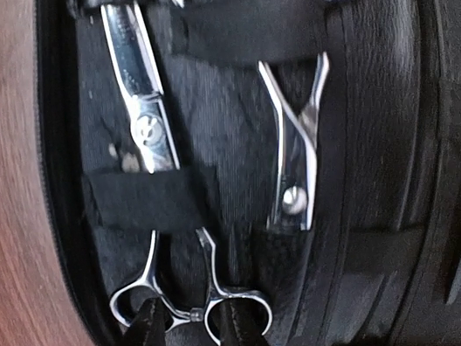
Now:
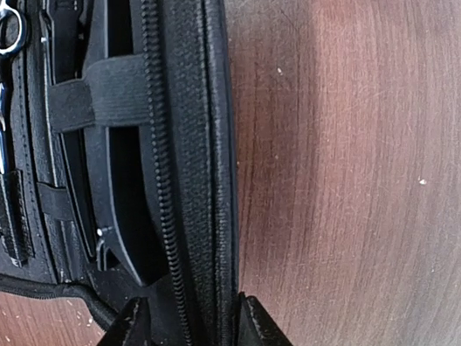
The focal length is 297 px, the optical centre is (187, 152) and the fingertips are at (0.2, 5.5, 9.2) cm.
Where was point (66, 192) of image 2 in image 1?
[416, 234]
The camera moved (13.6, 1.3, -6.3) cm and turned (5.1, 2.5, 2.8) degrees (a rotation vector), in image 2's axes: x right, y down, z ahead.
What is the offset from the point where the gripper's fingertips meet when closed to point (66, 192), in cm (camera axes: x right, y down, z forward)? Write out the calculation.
Same point in image 1: (416, 234)
Lens distortion: too large to triangulate
Depth ≈ 13.6 cm
Right of the camera ≈ -5.9 cm
Down from the camera ≈ 2.0 cm
From the fingertips = (right, down, depth) - fingertips = (-5.9, 2.0, 13.6) - (0.2, 5.5, 9.2) = (-6.1, -3.5, 4.4) cm
If I closed now, would that point be between the fingertips? no
